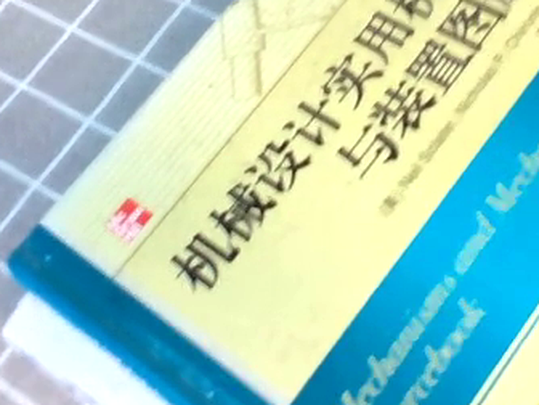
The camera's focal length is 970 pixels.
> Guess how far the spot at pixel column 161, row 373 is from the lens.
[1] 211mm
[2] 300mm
[2]
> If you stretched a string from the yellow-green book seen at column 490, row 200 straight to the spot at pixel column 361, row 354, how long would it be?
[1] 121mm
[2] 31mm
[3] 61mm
[3]
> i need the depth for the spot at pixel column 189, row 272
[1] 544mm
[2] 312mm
[2]
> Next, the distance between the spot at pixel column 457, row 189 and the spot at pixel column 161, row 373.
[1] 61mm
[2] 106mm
[2]
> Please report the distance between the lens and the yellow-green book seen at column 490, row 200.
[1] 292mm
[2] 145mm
[1]
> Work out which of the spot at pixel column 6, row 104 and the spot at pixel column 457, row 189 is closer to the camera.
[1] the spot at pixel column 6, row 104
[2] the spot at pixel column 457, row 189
[2]
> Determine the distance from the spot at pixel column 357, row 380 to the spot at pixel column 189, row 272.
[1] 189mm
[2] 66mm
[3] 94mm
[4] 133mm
[2]
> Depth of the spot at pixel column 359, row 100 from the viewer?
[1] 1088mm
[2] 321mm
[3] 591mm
[2]
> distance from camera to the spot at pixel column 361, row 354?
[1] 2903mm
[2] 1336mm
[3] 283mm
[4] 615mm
[3]
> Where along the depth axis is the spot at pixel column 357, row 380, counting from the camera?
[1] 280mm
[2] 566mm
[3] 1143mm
[1]
